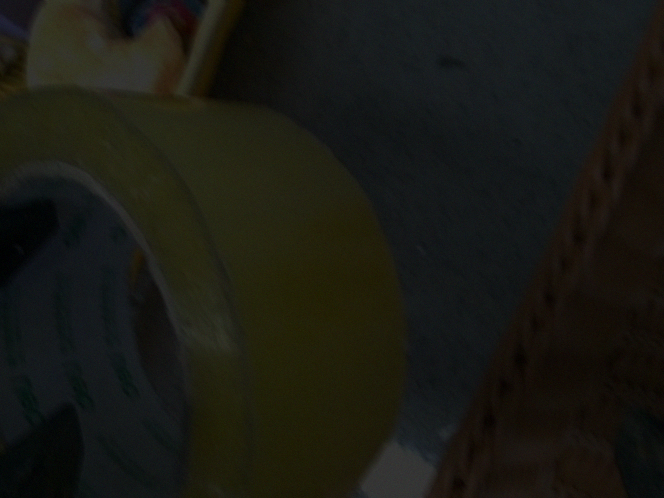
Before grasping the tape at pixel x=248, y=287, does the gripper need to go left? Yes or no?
Yes.

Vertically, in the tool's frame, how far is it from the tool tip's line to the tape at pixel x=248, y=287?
Aligning the fingers with the tape at pixel x=248, y=287, as seen in the wrist camera, takes a vertical move of 0.016 meters up.

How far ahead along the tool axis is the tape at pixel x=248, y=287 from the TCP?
In the pointing direction, the distance still to close between the jaws and the tape at pixel x=248, y=287 is 0.014 meters.

